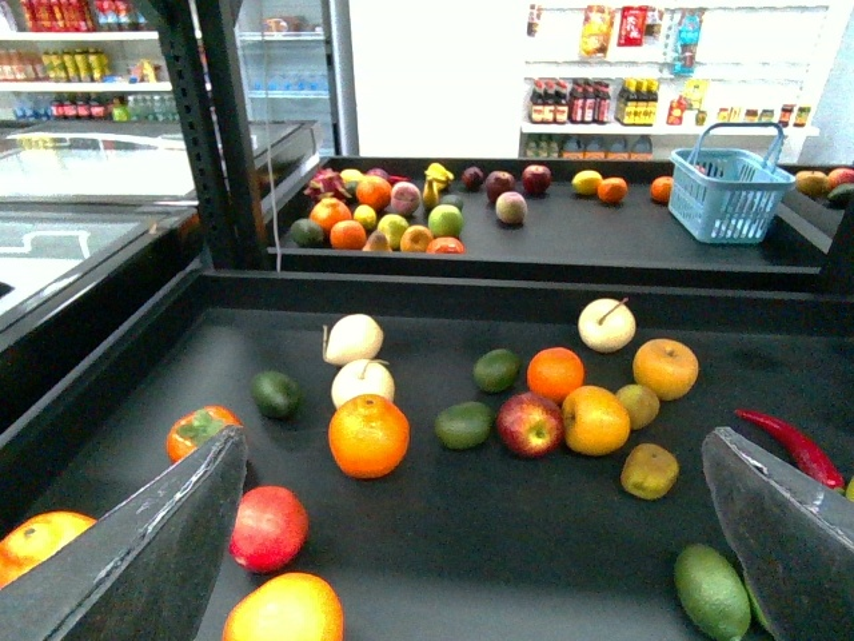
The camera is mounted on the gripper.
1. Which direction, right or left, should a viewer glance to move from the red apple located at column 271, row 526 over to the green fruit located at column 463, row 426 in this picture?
right
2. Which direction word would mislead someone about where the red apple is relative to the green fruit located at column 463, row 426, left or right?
right
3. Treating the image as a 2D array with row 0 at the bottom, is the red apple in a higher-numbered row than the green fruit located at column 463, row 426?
no
